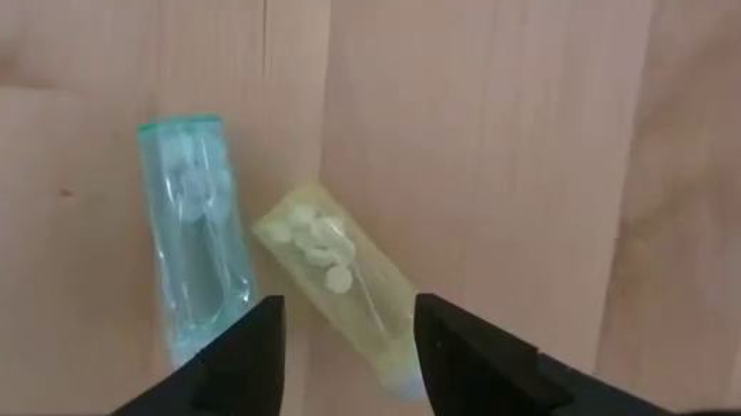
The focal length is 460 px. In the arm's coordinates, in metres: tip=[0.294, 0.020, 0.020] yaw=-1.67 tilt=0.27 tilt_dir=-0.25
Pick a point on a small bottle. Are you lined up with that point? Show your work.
Small bottle: at (351, 279)
Going straight down, the gripper lands at: (344, 307)
Offset right in the picture ~ 0.001 m
Offset up in the picture ~ 0.008 m
Picture right, in the arm's axes = (cos(yaw), sin(yaw)) = (cos(-1.67), sin(-1.67)) = (-0.099, -0.995)
Picture up, in the arm's axes = (-sin(yaw), cos(yaw)) = (0.995, -0.099)
Move = offset right * picture right + offset up * picture up = 0.001 * (-0.099, -0.995) + 0.008 * (0.995, -0.099) = (0.008, -0.002) m
New position = tip + move = (0.294, 0.020) + (0.008, -0.002) = (0.302, 0.018) m
Distance to move = sqrt(0.008**2 + (-0.002)**2) = 0.008 m
Lined up (within 0.02 m)? 0.008 < 0.02, so yes
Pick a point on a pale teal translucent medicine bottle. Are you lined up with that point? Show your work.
Pale teal translucent medicine bottle: at (195, 221)
Going straight down, the gripper lands at: (344, 307)
Offset right in the picture ~ -0.038 m
Offset up in the picture ~ 0.023 m
Picture right, in the arm's axes = (cos(yaw), sin(yaw)) = (cos(-1.67), sin(-1.67)) = (-0.099, -0.995)
Picture up, in the arm's axes = (-sin(yaw), cos(yaw)) = (0.995, -0.099)
Move = offset right * picture right + offset up * picture up = -0.038 * (-0.099, -0.995) + 0.023 * (0.995, -0.099) = (0.027, 0.036) m
New position = tip + move = (0.294, 0.020) + (0.027, 0.036) = (0.321, 0.056) m
Distance to move = sqrt(0.027**2 + 0.036**2) = 0.045 m
Lined up (within 0.02 m)? 0.045 >= 0.02, so no
